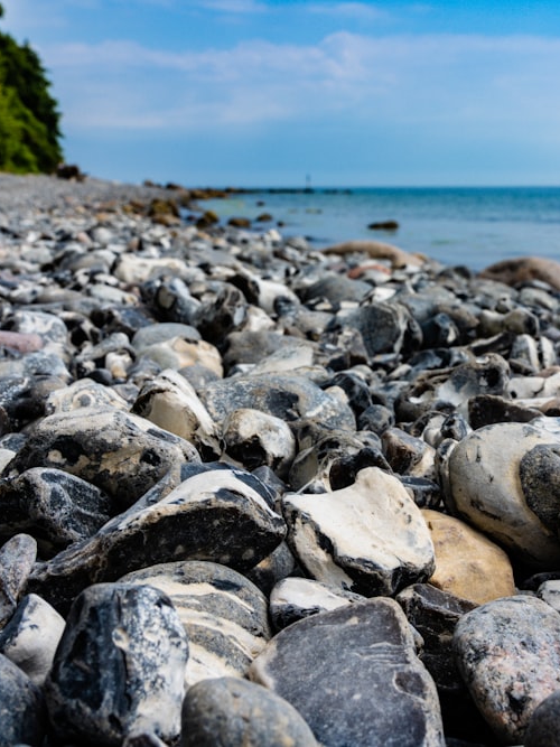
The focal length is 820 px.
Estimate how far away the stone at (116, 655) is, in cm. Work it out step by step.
Edge pixels: (116, 582), (116, 746)
True size ≈ 7.4 cm
Apparent size = 746 - 582 = 164 px
Depth = focal length × true size / apparent size = 820 × 7.4 / 164 = 37.0 cm
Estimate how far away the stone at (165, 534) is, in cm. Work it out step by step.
Edge pixels: (27, 579), (285, 521)
True size ≈ 15.6 cm
Apparent size = √((285 - 27)² + (579 - 521)²) = 264 px
Depth = focal length × true size / apparent size = 820 × 15.6 / 264 = 48.5 cm
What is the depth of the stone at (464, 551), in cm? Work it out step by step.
Edge pixels: (422, 510), (516, 593)
True size ≈ 8.8 cm
Apparent size = √((516 - 422)² + (593 - 510)²) = 125 px
Depth = focal length × true size / apparent size = 820 × 8.8 / 125 = 57.7 cm
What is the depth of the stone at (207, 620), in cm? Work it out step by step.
Edge pixels: (118, 582), (251, 582)
True size ≈ 7.5 cm
Apparent size = 251 - 118 = 133 px
Depth = focal length × true size / apparent size = 820 × 7.5 / 133 = 46.2 cm
